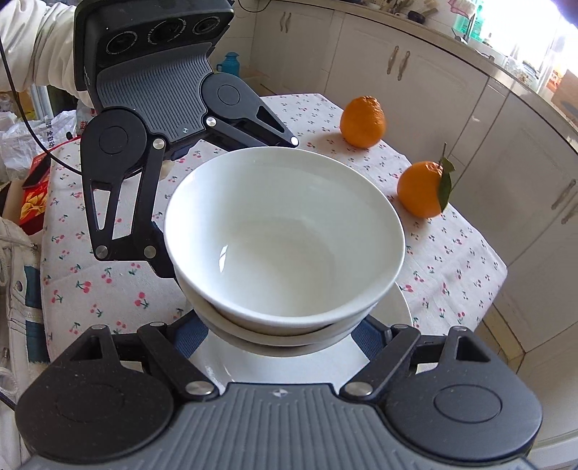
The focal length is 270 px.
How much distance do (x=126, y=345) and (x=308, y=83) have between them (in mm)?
1594

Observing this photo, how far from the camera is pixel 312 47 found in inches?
45.79

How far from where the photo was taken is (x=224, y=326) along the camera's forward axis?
9.3 centimetres

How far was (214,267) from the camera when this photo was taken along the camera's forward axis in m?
0.131

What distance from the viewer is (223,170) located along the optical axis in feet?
0.434

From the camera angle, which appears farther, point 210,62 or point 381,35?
point 210,62

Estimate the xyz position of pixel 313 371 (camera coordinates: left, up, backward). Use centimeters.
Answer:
(-2.5, -9.5, -19.2)

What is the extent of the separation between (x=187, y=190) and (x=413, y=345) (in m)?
0.111

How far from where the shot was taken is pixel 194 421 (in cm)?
4.5

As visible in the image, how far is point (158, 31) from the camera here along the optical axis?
96mm

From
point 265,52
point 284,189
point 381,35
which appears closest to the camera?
point 284,189

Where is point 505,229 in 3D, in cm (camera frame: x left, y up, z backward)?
(-82.5, 6.9, -72.9)

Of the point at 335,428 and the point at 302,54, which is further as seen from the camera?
the point at 302,54

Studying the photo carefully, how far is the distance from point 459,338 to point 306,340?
0.056 meters

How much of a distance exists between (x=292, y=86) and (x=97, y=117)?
1634mm

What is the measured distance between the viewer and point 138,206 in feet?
0.432

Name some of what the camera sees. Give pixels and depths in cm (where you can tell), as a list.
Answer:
- tabletop [451,260]: 31.8 cm
- white plate [393,307]

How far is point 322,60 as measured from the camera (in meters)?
1.156
